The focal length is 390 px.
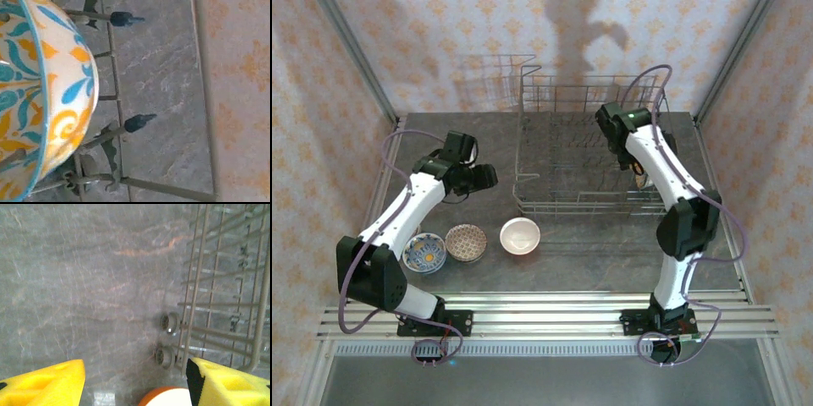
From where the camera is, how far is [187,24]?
0.42 m

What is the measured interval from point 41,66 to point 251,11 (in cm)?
33.8

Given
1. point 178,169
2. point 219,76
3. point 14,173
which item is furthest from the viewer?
point 219,76

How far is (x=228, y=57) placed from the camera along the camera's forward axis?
47.2cm

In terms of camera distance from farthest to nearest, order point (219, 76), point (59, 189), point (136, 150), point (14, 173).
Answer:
point (219, 76) → point (136, 150) → point (59, 189) → point (14, 173)

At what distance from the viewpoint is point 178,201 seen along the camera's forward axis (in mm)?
399

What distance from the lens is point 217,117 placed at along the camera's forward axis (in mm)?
499

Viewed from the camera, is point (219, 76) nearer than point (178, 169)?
No

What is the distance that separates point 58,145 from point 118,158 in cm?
8.8

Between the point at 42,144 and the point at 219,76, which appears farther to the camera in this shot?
the point at 219,76

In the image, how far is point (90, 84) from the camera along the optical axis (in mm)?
192

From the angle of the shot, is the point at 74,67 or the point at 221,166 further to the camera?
the point at 221,166

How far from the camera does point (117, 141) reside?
0.26 m

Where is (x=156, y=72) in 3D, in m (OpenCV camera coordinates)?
(0.022, -0.028, 0.389)

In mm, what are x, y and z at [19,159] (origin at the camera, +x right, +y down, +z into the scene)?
(-66, 33, 220)

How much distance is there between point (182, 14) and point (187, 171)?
170 millimetres

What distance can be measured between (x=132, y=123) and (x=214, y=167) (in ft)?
0.19

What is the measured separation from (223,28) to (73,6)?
211 millimetres

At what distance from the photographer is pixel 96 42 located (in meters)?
0.35

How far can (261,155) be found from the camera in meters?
0.45

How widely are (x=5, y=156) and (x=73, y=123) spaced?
0.08 metres

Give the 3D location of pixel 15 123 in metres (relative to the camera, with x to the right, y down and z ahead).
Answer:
(-0.077, 0.015, 0.249)

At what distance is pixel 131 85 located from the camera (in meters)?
0.37
